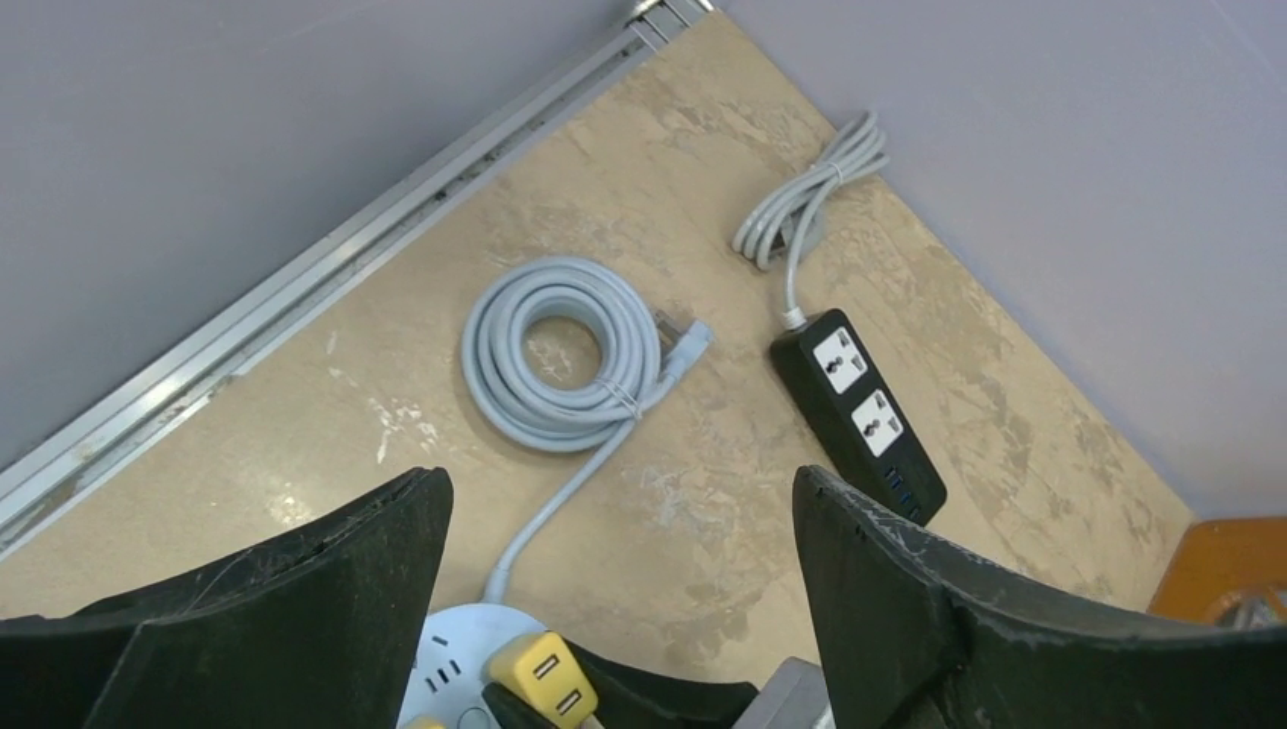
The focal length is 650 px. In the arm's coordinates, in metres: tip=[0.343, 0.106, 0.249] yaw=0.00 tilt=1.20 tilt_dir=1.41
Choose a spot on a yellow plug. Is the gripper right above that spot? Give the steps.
Yellow plug: at (533, 667)
Going straight down, the gripper lands at: (470, 548)
Error right in the image ≈ 0.021 m
Error up in the image ≈ -0.053 m
Image right, in the arm's axes = (cos(yaw), sin(yaw)) = (cos(0.00), sin(0.00)) = (1.000, 0.000)
Image up, in the arm's axes = (-sin(yaw), cos(yaw)) = (0.000, 1.000)
Move = error right * image right + error up * image up = 0.021 * (1.000, 0.000) + (-0.053) * (0.000, 1.000) = (0.021, -0.053) m
New position = tip + move = (0.343, 0.106) + (0.021, -0.053) = (0.364, 0.053) m
Length of the move = sqrt(0.021^2 + (-0.053)^2) = 0.057 m
Lined up (within 0.02 m)? 0.057 >= 0.02, so no
